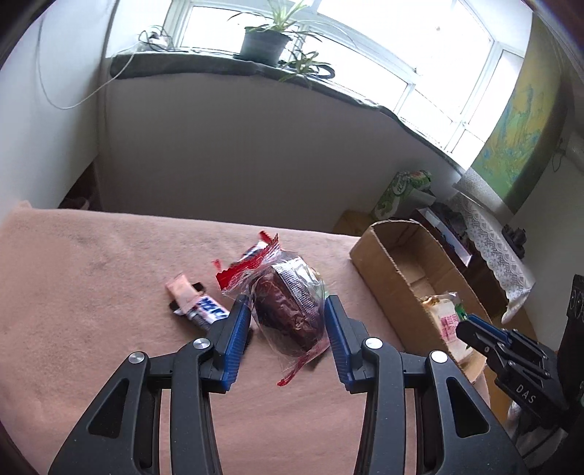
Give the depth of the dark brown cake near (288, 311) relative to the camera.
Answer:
Depth: 4.2 inches.
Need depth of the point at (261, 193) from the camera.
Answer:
That's 30.9 inches.
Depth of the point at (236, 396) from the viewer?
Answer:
I'd estimate 6.2 inches.
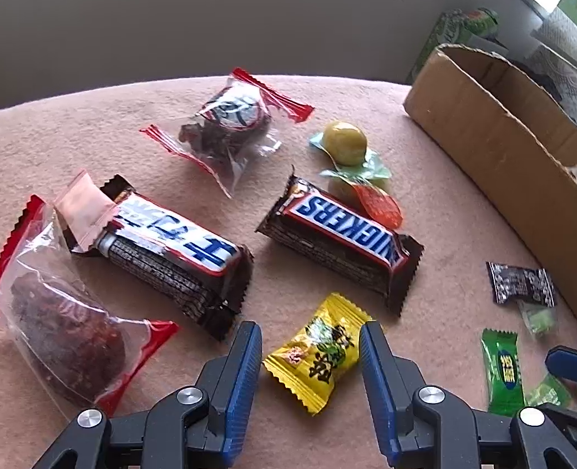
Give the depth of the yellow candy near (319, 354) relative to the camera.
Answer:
Depth: 4.8 inches.
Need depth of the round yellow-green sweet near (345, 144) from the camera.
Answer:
That's 7.4 inches.
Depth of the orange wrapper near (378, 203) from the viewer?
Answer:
I'd estimate 6.1 inches.
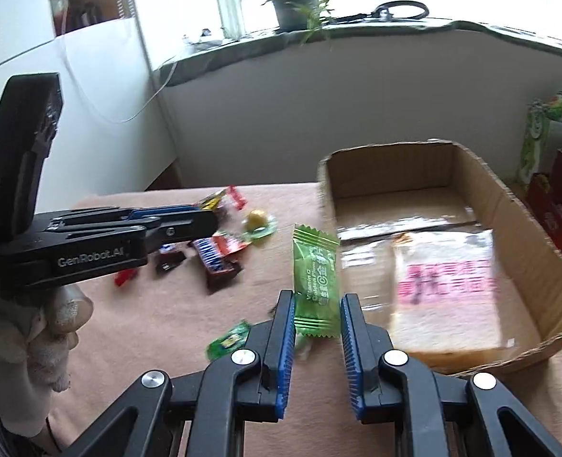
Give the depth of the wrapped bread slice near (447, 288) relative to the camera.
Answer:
Depth: 7.0 inches.
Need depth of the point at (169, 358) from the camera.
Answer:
That's 9.2 inches.
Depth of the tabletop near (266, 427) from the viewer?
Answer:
I'd estimate 6.8 inches.
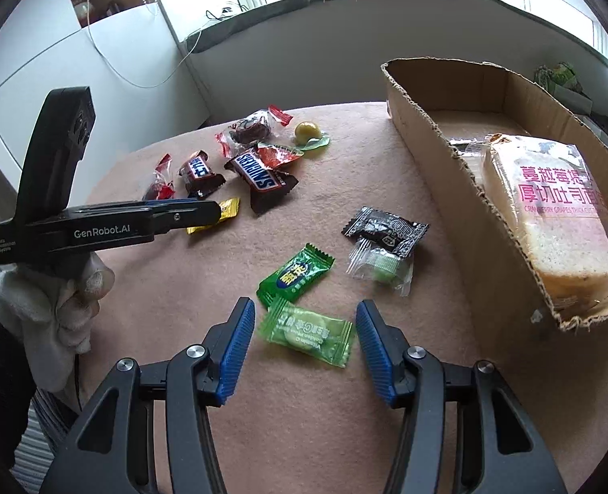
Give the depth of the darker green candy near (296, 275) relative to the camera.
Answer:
Depth: 5.7 inches.
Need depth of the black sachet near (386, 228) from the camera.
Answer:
That's 5.5 inches.
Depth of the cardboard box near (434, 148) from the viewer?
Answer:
I'd estimate 4.4 inches.
